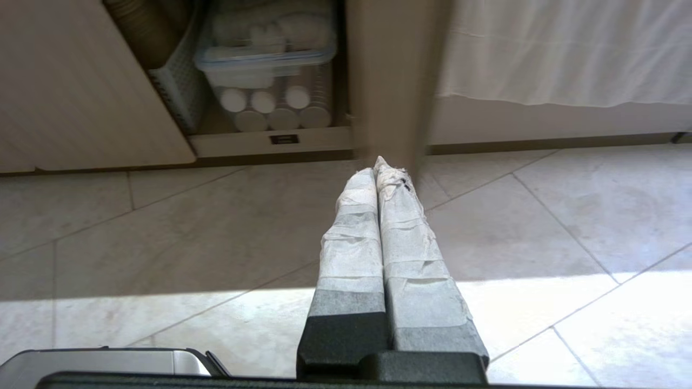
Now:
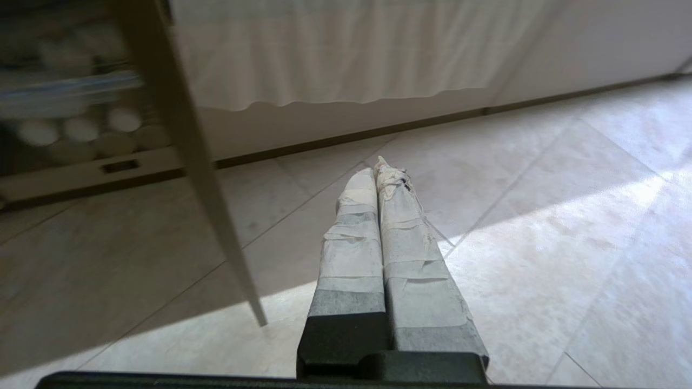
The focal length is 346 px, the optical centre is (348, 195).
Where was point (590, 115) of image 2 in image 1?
out of view
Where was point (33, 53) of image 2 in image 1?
[245, 36]
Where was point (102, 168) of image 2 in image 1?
[271, 139]
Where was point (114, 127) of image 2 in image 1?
[287, 103]
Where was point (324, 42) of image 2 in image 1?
[500, 30]
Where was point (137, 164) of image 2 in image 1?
[297, 140]
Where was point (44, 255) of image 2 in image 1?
[212, 205]
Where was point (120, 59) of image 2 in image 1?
[304, 46]
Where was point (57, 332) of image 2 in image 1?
[210, 269]
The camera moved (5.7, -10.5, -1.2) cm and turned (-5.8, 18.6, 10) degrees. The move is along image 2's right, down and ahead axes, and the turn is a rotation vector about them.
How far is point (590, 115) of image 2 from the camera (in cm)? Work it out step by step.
Match in image 1: out of view, so can't triangulate
Depth: about 124.3 cm
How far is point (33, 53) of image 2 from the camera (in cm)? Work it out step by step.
Match in image 1: (245, 36)
Lens distortion: small
Without the rotation = (245, 36) rotated by (5.8, -18.6, -10) degrees = (54, -8)
Shift in y = -8 - 53 = -61 px
Pixels from centre = -8 - 195 = -203 px
Depth = (focal length * move down - pixels from centre * move ahead) / shift = (346 * (-10.5) - (-203) * (-1.2)) / (-61) = (-3633 - 243.6) / (-61) = -3876.6 / (-61) = 63.6 cm
